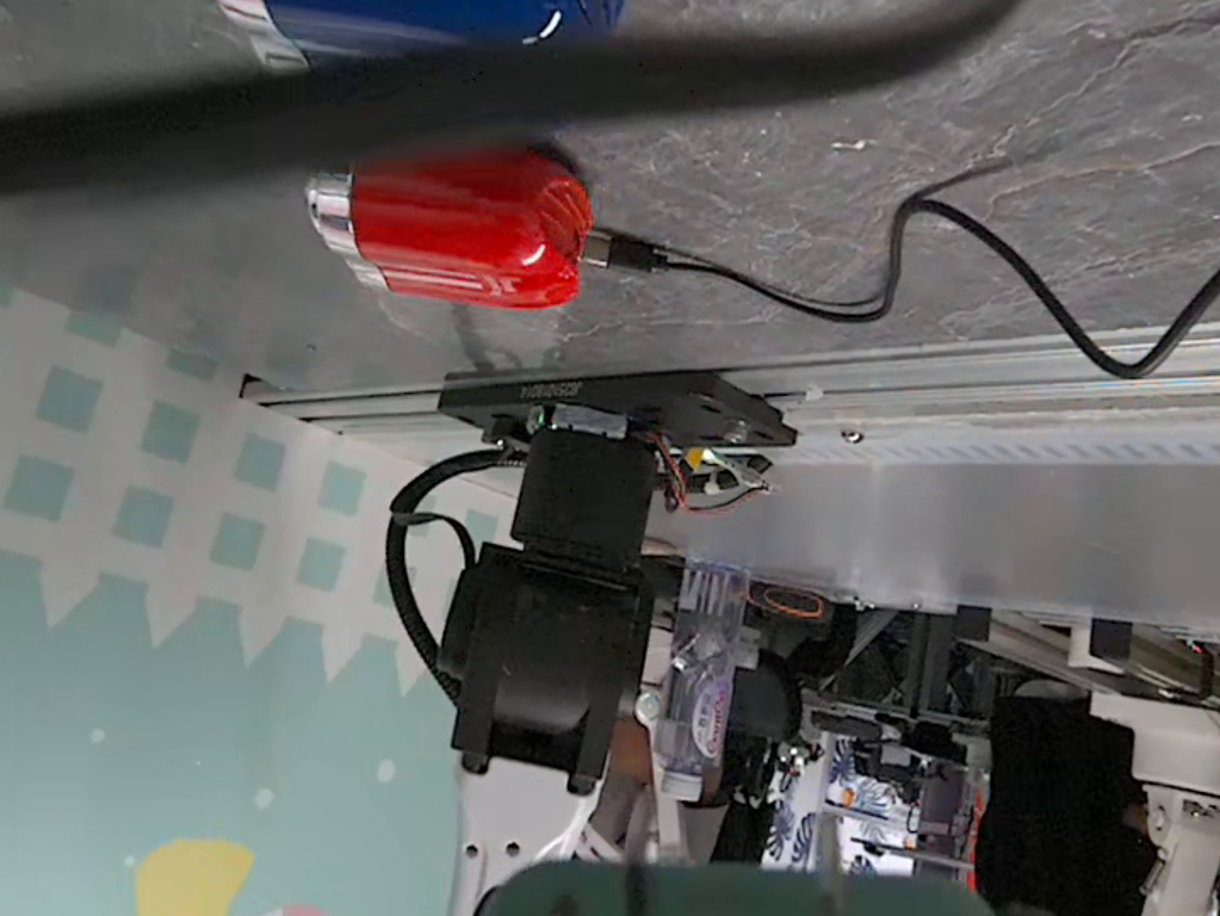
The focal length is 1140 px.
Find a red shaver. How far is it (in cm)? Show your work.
Pixel: (468, 230)
Edge pixels: (316, 230), (592, 230)
Size in pixels = 592 − 316 = 276 px
True size ≈ 7.2 cm
Distance from the camera = focal length × true size ÷ size in pixels = 1140 × 7.2 ÷ 276 = 29.7 cm
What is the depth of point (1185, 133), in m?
0.234
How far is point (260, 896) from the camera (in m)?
0.750
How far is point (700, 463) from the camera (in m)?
0.594
